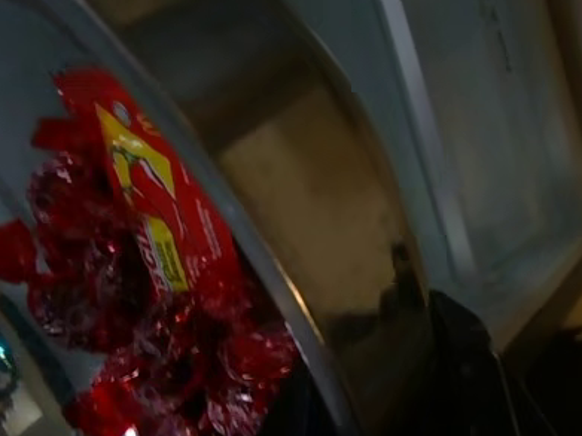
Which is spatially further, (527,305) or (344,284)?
(527,305)

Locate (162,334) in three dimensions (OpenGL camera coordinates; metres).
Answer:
(-0.032, -0.029, -0.152)

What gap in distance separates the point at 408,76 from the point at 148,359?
0.24 meters

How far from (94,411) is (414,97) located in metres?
0.24

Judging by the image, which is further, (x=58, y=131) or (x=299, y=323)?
(x=58, y=131)

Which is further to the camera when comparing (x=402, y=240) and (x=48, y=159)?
(x=48, y=159)

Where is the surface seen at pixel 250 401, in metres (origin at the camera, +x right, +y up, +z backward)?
(-0.009, -0.042, -0.136)

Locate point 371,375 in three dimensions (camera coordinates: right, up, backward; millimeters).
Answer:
(9, -18, -66)

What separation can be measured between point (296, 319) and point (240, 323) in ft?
0.24

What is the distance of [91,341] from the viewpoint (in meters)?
0.17

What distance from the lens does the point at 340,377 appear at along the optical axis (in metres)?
0.06

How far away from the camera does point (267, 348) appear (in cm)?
12.8

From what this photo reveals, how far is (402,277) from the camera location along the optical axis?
2.91 inches

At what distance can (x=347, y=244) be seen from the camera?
0.07 metres

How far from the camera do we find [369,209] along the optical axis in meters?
0.07

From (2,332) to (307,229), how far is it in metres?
0.17

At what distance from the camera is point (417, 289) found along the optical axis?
76 millimetres

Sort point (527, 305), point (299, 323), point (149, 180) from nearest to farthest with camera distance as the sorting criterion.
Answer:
point (299, 323), point (149, 180), point (527, 305)

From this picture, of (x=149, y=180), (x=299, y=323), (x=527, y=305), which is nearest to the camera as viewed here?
(x=299, y=323)

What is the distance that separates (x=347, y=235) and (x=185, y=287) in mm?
82

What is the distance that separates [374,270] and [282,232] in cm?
1.4

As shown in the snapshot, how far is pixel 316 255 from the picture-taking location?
2.52 inches

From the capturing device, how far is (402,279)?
0.243 ft
